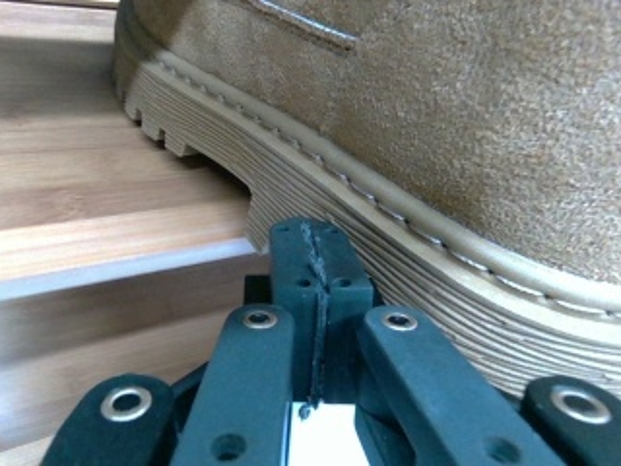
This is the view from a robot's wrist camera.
Quick one: depth of pixel (464,43)? (in centimetres) 10.2 cm.
Is pixel (579,32) or pixel (26,274) the nearer one? Pixel (579,32).
Distance of pixel (466,162) relative to the ribbed sole at (400,263)? (in centimetres) 2.6 cm.
